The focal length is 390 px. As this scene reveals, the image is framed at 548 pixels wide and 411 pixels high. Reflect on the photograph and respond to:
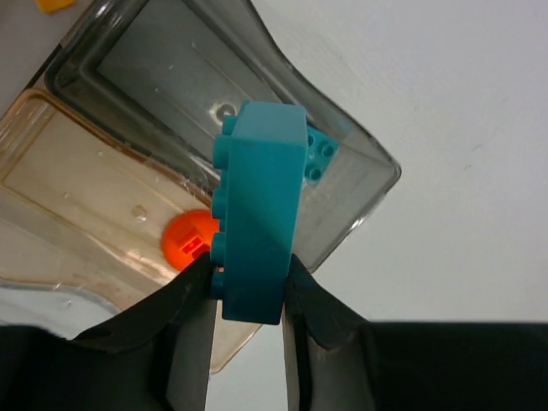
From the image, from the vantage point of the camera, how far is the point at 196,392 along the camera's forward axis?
98 mm

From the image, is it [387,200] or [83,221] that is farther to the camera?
[387,200]

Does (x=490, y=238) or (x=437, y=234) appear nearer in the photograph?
(x=437, y=234)

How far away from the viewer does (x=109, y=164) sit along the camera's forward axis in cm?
22.2

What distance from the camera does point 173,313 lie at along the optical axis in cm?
8.5

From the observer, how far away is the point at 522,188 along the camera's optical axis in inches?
13.41

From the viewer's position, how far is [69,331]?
251 mm

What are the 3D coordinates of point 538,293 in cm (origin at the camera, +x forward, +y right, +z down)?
(40.6, 27.9, 9.2)

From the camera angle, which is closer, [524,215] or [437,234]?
[437,234]

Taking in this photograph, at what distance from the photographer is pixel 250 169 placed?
3.91 inches

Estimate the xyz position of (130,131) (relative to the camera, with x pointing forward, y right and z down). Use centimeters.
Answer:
(20.8, -7.8, -4.0)

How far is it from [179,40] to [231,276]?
0.152 metres

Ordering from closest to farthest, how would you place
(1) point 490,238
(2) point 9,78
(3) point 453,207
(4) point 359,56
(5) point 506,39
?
1. (2) point 9,78
2. (4) point 359,56
3. (5) point 506,39
4. (3) point 453,207
5. (1) point 490,238

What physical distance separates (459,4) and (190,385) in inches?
11.10

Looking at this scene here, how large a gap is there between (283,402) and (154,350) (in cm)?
32.3

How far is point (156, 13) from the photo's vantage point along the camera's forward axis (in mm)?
202

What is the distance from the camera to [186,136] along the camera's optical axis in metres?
0.231

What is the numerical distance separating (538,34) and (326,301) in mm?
303

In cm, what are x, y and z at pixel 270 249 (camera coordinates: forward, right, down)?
(11.1, -0.1, 1.3)

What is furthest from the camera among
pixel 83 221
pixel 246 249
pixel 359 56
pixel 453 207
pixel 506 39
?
pixel 453 207

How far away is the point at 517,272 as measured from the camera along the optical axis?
0.382 meters

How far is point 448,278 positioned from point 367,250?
100 millimetres

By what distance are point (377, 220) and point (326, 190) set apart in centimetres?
7.9
